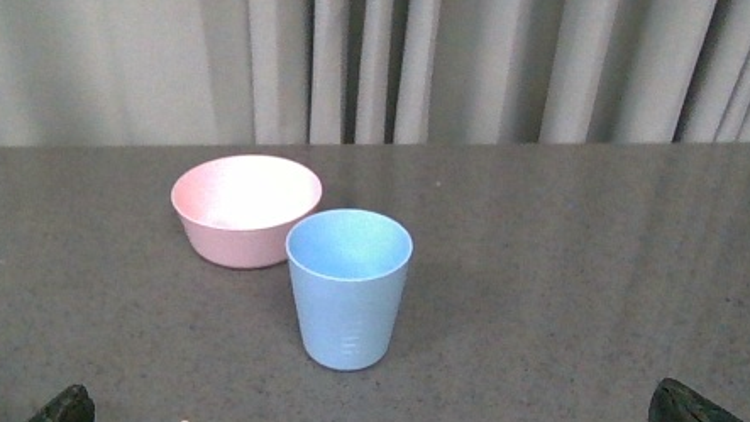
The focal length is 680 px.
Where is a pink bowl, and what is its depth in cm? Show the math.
Position in the image: (239, 204)
Endpoints: (176, 211), (312, 211)
Apparent size = 312 - 176 = 136 px
True size ≈ 11.1 cm
Depth = focal length · true size / apparent size = 680 · 11.1 / 136 = 55.5 cm
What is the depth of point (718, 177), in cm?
67.3
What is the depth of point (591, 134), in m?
0.746
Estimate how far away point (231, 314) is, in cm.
48.7
